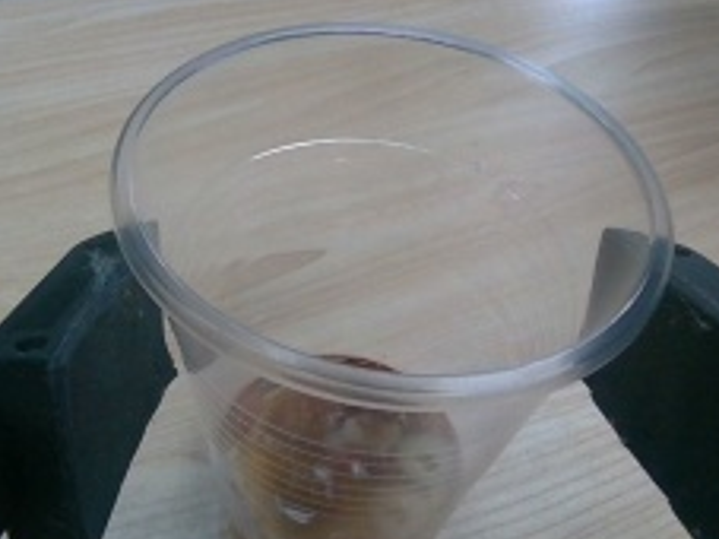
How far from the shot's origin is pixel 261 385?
73 mm

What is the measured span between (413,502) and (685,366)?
37 millimetres

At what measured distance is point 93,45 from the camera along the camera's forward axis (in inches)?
10.89

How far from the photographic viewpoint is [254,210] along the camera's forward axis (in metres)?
0.122

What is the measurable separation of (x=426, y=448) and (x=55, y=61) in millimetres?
250

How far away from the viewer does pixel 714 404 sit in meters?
0.080

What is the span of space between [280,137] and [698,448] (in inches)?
2.94

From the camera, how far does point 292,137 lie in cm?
11.6

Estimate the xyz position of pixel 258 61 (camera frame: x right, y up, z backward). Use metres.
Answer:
(-0.015, 0.031, -0.101)

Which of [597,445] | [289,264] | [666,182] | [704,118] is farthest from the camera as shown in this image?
[704,118]

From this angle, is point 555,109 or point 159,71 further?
point 159,71

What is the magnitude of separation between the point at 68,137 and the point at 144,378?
6.88 inches

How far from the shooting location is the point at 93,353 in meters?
0.074

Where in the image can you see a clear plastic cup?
(388, 299)

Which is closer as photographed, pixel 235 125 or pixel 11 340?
pixel 11 340

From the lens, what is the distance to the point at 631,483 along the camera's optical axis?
6.63 inches

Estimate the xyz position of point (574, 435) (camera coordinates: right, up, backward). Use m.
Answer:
(0.053, -0.041, -0.176)

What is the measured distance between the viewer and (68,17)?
0.290 meters
